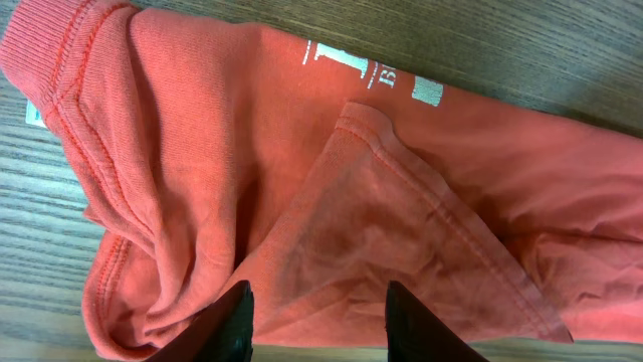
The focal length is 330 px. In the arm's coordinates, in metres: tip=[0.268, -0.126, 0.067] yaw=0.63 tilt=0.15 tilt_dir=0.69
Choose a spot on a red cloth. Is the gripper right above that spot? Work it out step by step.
Red cloth: at (288, 167)
Spot straight below the gripper: (301, 203)
Gap right in the picture: about -0.004 m
Gap up in the picture: about 0.012 m
Picture right, in the arm's axes = (cos(yaw), sin(yaw)) = (cos(0.63), sin(0.63)) = (0.808, 0.589)
Picture up, in the arm's axes = (-sin(yaw), cos(yaw)) = (-0.589, 0.808)
Move = gap right * picture right + gap up * picture up = -0.004 * (0.808, 0.589) + 0.012 * (-0.589, 0.808) = (-0.010, 0.007) m
Goal = tip + move = (0.268, -0.126) + (-0.010, 0.007) = (0.258, -0.119) m
Distance to move = sqrt((-0.010)^2 + 0.007^2) = 0.012 m
Lined up (within 0.02 m)? 0.012 < 0.02, so yes
